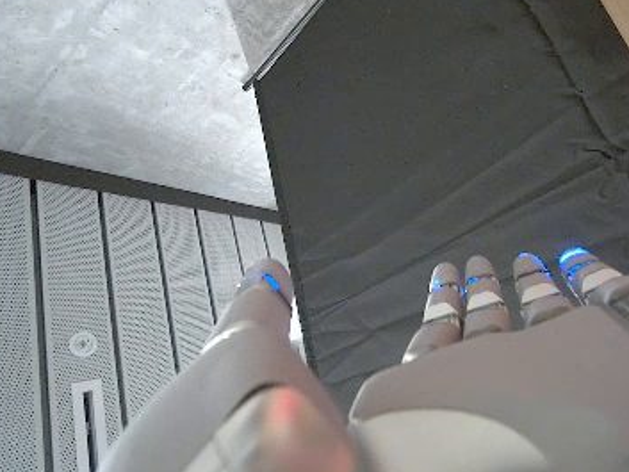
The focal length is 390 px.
Weighing the point at <184, 291> against the point at <597, 227> for camera distance, the nearer is the point at <597, 227>.
As the crow flies, the point at <558, 107> to the point at <234, 11> is 0.91 meters.
The camera is separated from the point at <59, 264> by 1.42 meters.
The depth of the point at <125, 403> is 1.39 meters.
The camera sees the point at <558, 107> at a depth of 0.62 meters.
From the viewpoint of this photo, the point at <234, 11> is 1.15 meters away.
